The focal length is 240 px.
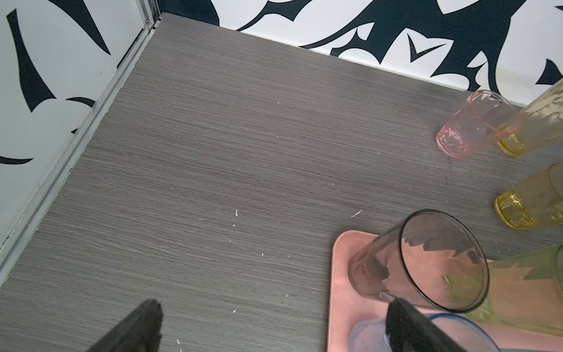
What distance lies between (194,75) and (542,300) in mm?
550

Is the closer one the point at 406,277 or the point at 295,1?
the point at 406,277

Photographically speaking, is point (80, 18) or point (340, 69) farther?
point (340, 69)

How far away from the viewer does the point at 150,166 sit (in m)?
0.352

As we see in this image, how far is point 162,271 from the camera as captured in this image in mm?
295

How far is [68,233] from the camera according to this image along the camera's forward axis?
0.295 m

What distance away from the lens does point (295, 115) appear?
442 millimetres

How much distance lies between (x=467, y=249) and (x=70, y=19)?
1.964 ft

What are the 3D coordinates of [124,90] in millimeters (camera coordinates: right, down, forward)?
(-275, -139, 402)

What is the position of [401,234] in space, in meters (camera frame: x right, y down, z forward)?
(0.107, 0.050, 0.215)

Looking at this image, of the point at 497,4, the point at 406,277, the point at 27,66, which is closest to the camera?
the point at 406,277

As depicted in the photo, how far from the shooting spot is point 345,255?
1.124ft

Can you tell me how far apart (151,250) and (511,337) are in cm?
50.4

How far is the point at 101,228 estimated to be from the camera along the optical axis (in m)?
0.304

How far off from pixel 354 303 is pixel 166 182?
1.013ft

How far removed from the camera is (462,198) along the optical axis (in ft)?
1.403

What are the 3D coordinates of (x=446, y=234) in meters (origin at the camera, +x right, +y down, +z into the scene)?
(0.165, 0.055, 0.243)

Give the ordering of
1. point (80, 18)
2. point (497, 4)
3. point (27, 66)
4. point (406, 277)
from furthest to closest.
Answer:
1. point (497, 4)
2. point (80, 18)
3. point (27, 66)
4. point (406, 277)

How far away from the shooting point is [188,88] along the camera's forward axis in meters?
0.427

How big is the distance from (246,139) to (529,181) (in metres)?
0.453

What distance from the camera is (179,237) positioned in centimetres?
31.6

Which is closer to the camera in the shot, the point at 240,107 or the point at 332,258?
the point at 332,258

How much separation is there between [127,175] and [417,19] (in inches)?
23.44
